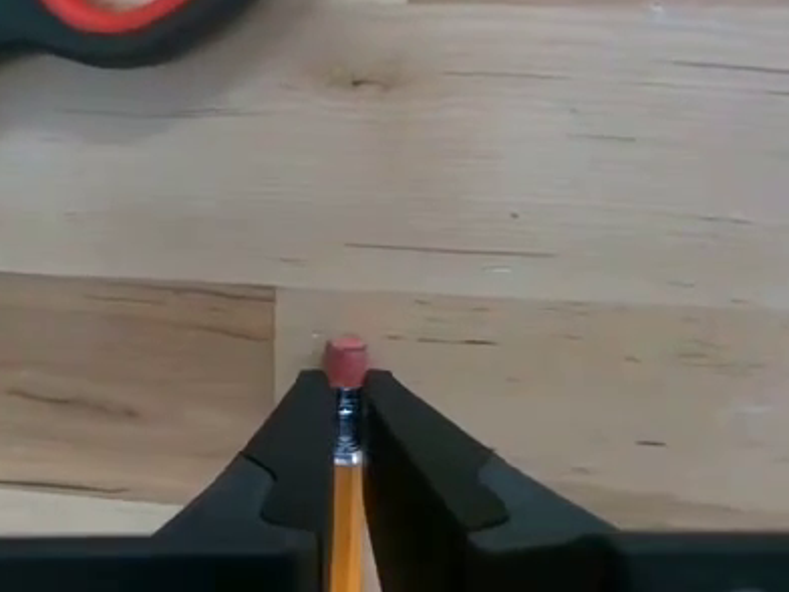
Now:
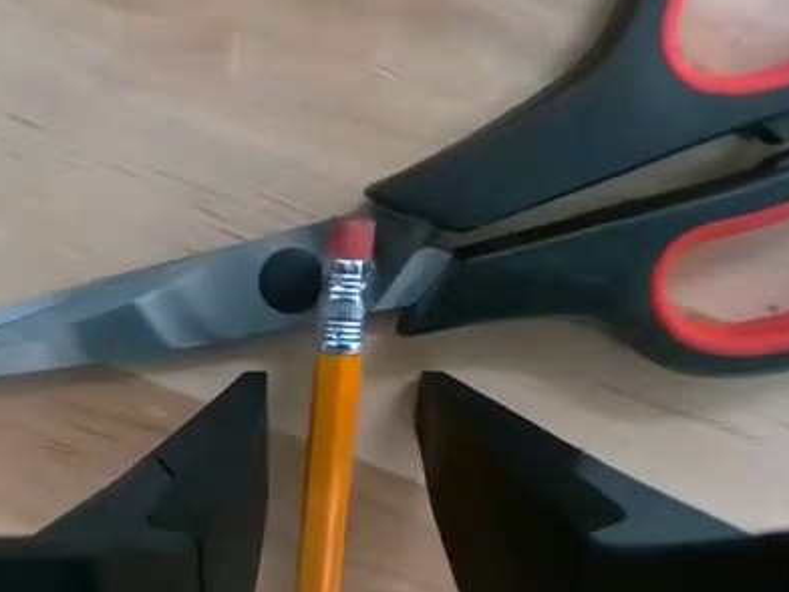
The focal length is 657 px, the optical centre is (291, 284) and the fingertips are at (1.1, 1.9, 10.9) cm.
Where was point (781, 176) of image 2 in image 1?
out of view
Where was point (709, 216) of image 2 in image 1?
out of view
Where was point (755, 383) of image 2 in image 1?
[233, 53]
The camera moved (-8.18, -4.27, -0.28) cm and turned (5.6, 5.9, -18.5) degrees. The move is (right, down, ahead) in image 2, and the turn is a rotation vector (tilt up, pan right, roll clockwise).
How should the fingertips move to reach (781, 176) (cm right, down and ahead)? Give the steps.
In image 1: out of view, so can't triangulate
Depth: about 9.0 cm
Right of the camera = (x - centre x) * depth / focal length = (781 - 291) * 9.0 / 657 = 6.7 cm
Down from the camera = (y - centre y) * depth / focal length = (176 - 284) * 9.0 / 657 = -1.5 cm
From the fingertips = (right, down, depth) - fingertips = (6.7, -1.5, 9.0) - (1.1, 1.9, 10.9) = (5.6, -3.4, -1.9) cm
Is that point where the fingertips would close? no
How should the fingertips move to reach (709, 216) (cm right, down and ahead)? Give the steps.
In image 1: out of view, so can't triangulate
Depth: about 9.1 cm
Right of the camera = (x - centre x) * depth / focal length = (709 - 291) * 9.1 / 657 = 5.8 cm
Down from the camera = (y - centre y) * depth / focal length = (216 - 284) * 9.1 / 657 = -0.9 cm
From the fingertips = (right, down, depth) - fingertips = (5.8, -0.9, 9.1) - (1.1, 1.9, 10.9) = (4.7, -2.8, -1.8) cm
Is that point where the fingertips would close? no
